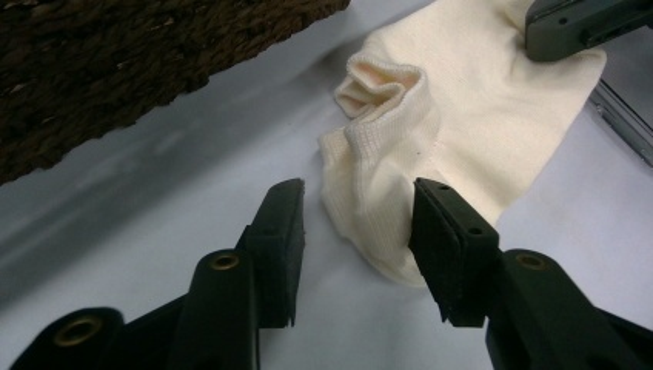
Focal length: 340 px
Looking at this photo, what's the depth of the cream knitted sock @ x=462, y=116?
The depth is 12.5 cm.
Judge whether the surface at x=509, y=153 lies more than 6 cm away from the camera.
yes
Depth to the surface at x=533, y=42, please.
I'd estimate 13.5 cm.
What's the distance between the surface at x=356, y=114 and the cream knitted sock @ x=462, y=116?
4.1 cm or so.
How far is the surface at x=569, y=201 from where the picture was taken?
The surface at x=569, y=201 sits about 15.0 cm away.
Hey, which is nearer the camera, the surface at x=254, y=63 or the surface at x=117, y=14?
The surface at x=117, y=14, by the look of it.
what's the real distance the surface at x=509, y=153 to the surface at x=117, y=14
That's roughly 12.5 cm.
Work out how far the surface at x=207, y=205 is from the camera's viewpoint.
I'd estimate 11.4 cm.
